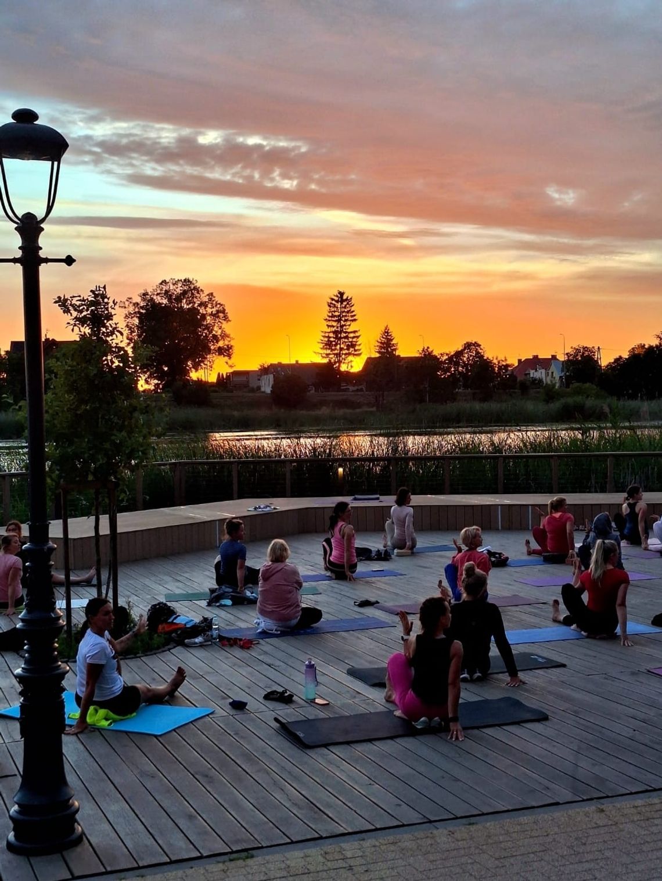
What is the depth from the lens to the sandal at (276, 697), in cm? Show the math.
Opposite edges: (263, 694), (293, 699)
True size parallel to the image plane ≈ 21.8 cm
Size in the image = √((293 − 263)² + (699 − 694)²) = 30 px
Focal length ≈ 1000 px
Depth = focal length × true size / size in the image = 1000 × 21.8 / 30 = 726.7 cm
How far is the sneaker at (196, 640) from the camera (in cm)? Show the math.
Opposite edges: (184, 643), (211, 638)
True size parallel to the image plane ≈ 24.8 cm
Size in the image = √((211 − 184)² + (643 − 638)²) = 27 px
Depth = focal length × true size / size in the image = 1000 × 24.8 / 27 = 918.5 cm
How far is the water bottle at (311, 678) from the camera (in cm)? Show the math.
Opposite edges: (310, 659), (310, 702)
True size parallel to the image plane ≈ 30.4 cm
Size in the image = 702 − 659 = 43 px
Depth = focal length × true size / size in the image = 1000 × 30.4 / 43 = 707.0 cm
